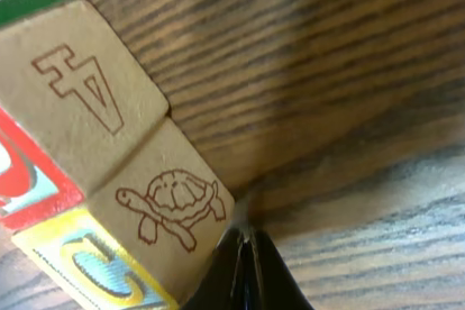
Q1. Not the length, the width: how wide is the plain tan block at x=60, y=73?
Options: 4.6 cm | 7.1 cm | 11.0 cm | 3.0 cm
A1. 3.0 cm

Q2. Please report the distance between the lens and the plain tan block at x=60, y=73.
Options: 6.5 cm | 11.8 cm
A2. 6.5 cm

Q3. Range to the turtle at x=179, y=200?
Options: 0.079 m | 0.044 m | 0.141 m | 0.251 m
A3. 0.079 m

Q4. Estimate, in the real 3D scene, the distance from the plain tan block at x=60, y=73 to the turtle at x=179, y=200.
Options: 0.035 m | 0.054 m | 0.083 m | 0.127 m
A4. 0.035 m

